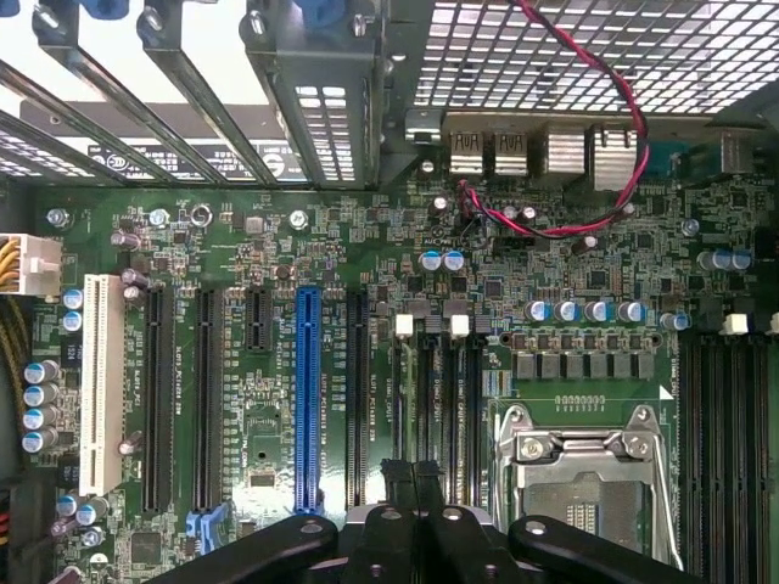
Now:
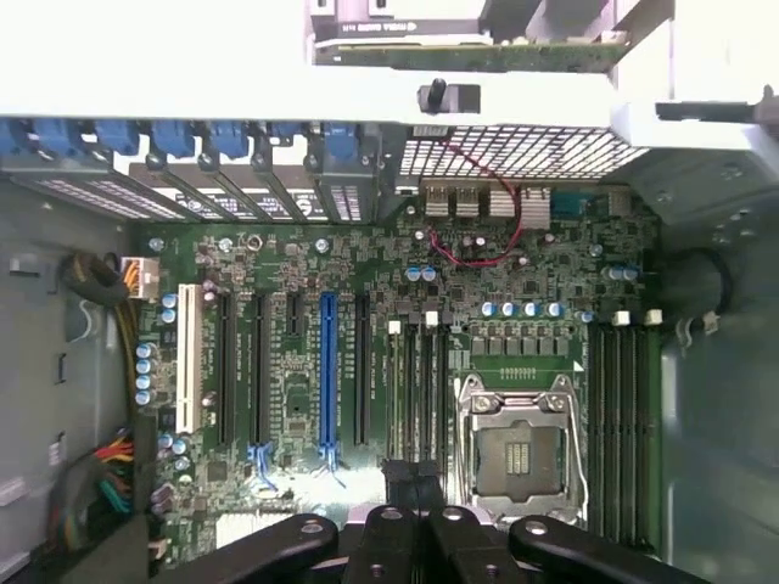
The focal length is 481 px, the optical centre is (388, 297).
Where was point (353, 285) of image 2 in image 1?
[344, 276]
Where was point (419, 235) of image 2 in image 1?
[440, 203]
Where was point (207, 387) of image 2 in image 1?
[132, 424]
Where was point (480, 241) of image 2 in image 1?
[528, 212]
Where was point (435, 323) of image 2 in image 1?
[464, 331]
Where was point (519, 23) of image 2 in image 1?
out of view
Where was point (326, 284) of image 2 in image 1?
[306, 274]
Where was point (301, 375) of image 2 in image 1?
[268, 407]
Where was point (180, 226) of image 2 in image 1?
[94, 192]
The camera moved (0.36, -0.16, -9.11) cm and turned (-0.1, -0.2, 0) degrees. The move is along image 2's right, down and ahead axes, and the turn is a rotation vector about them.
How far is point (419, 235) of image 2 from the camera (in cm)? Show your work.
Same point in image 1: (440, 203)
Lens distortion: small
Corrected for the turn = (440, 203) rotated by (0.1, 0.2, 0) degrees = (442, 202)
Shift in y = 202 - 235 = -33 px
Pixels from centre = 202 - 297 = -95 px
Depth = (focal length * move down - pixels from centre * move ahead) / shift = (481 * (-0.16) - (-95) * (-9.11)) / (-33) = (-76.96 - 865.45) / (-33) = -942.41 / (-33) = 28.6 cm
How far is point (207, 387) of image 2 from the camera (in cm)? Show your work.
Same point in image 1: (132, 424)
Lens distortion: small
Corrected for the turn = (132, 424) rotated by (0.1, 0.2, 0) degrees = (134, 423)
Shift in x = 134 - 207 = -73 px
Pixels from centre = 134 - 388 = -254 px
Depth = (focal length * move right - pixels from centre * move ahead) / shift = (481 * 0.36 - (-254) * (-9.11)) / (-73) = (173.16 - 2313.94) / (-73) = -2140.78 / (-73) = 29.3 cm
